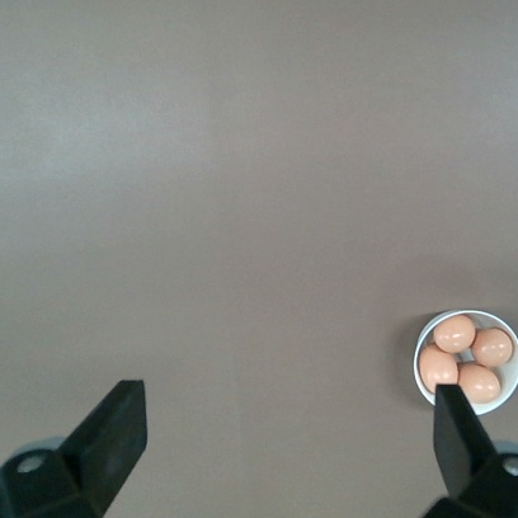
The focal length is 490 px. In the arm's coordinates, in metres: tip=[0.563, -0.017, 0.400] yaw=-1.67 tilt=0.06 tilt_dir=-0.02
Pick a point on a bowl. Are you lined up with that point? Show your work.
Bowl: at (508, 372)
Where the gripper would land: (315, 248)
Gap right in the picture: about 0.208 m
Gap up in the picture: about -0.135 m
Picture right, in the arm's axes = (cos(yaw), sin(yaw)) = (cos(-1.67), sin(-1.67)) = (-0.099, -0.995)
Picture up, in the arm's axes = (-sin(yaw), cos(yaw)) = (0.995, -0.099)
Move = gap right * picture right + gap up * picture up = 0.208 * (-0.099, -0.995) + (-0.135) * (0.995, -0.099) = (-0.155, -0.194) m
Goal = tip + move = (0.563, -0.017) + (-0.155, -0.194) = (0.408, -0.211) m
Length of the move = sqrt((-0.155)^2 + (-0.194)^2) = 0.248 m
Lined up (within 0.02 m)? 0.248 >= 0.02, so no
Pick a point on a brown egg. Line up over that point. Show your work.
Brown egg: at (438, 365)
Where the gripper would land: (315, 248)
Gap right in the picture: about 0.131 m
Gap up in the picture: about -0.124 m
Picture right, in the arm's axes = (cos(yaw), sin(yaw)) = (cos(-1.67), sin(-1.67)) = (-0.099, -0.995)
Picture up, in the arm's axes = (-sin(yaw), cos(yaw)) = (0.995, -0.099)
Move = gap right * picture right + gap up * picture up = 0.131 * (-0.099, -0.995) + (-0.124) * (0.995, -0.099) = (-0.136, -0.118) m
Goal = tip + move = (0.563, -0.017) + (-0.136, -0.118) = (0.427, -0.135) m
Length of the move = sqrt((-0.136)^2 + (-0.118)^2) = 0.180 m
Already lined up (within 0.02 m)? 0.180 >= 0.02, so no
